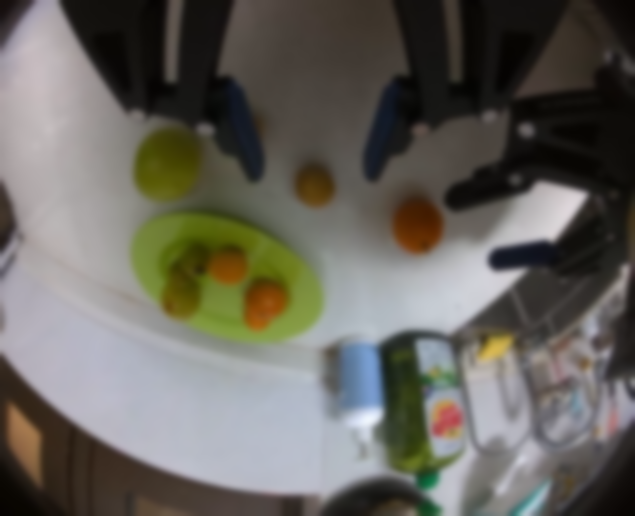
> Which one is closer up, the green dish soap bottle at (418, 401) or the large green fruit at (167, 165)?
large green fruit
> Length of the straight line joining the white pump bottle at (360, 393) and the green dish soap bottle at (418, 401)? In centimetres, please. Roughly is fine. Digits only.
8
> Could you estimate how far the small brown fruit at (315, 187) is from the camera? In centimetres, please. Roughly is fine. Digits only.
15
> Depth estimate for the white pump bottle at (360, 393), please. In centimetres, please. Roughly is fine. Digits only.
26
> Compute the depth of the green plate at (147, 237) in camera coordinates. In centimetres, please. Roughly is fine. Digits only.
19
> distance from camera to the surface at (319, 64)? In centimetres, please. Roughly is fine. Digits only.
12
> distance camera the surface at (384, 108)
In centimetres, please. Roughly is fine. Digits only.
8
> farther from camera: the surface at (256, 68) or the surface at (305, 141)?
surface at (305, 141)
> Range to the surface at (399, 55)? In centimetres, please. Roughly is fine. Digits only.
11
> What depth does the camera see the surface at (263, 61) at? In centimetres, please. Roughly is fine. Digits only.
11
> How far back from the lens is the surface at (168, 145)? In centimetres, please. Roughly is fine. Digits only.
12
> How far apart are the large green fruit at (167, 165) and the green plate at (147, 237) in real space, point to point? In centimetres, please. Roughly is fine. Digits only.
11
